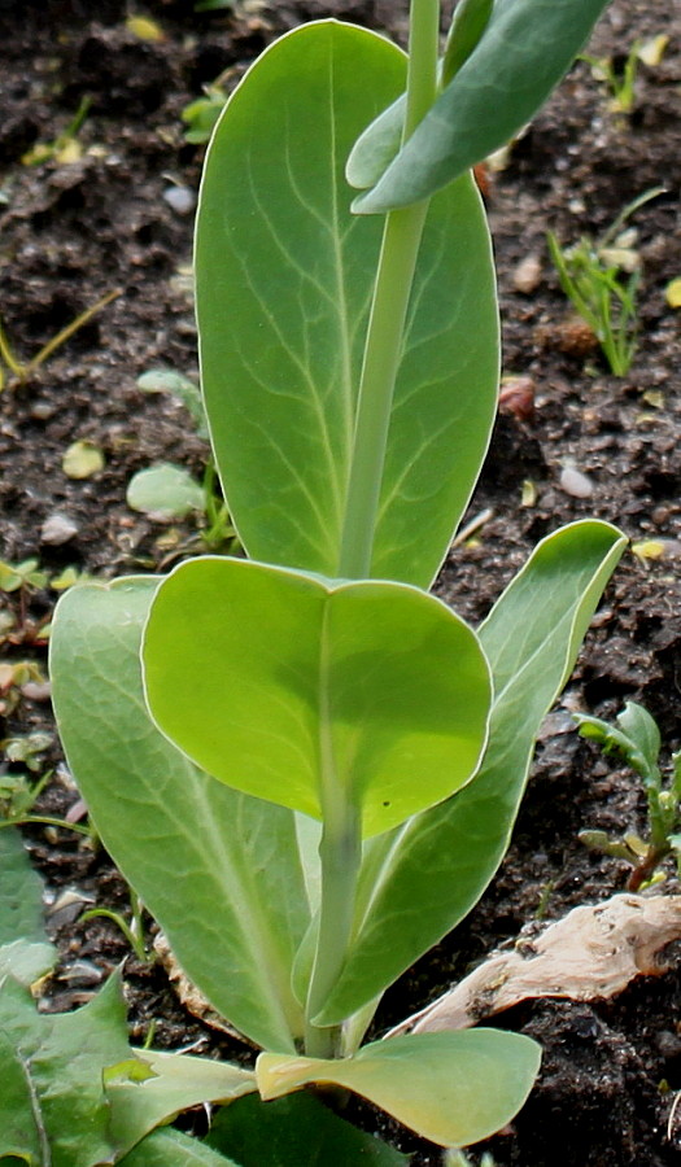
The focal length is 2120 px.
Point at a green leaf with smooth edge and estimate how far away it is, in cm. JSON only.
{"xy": [321, 317], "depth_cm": 33.9}
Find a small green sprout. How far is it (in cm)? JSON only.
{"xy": [606, 284], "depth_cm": 48.4}
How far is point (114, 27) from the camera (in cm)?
58.0
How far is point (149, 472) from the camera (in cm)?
46.0
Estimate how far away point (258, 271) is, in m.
0.334
